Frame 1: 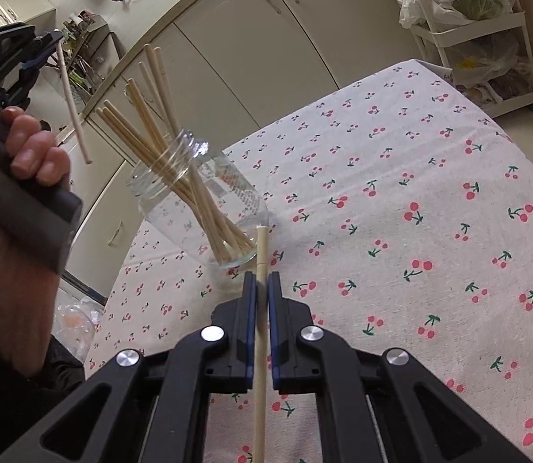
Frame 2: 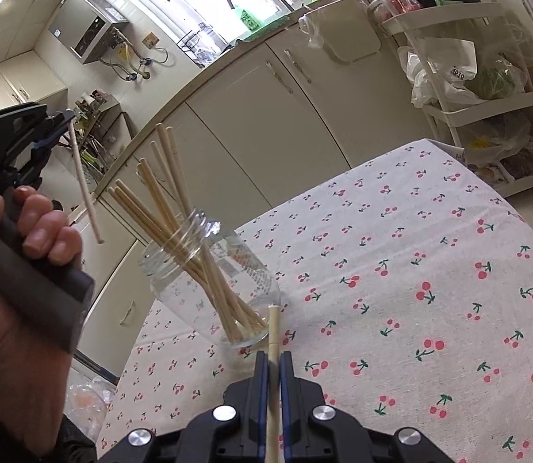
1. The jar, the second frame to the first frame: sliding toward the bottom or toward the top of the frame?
toward the top
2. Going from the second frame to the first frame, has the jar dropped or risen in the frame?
risen
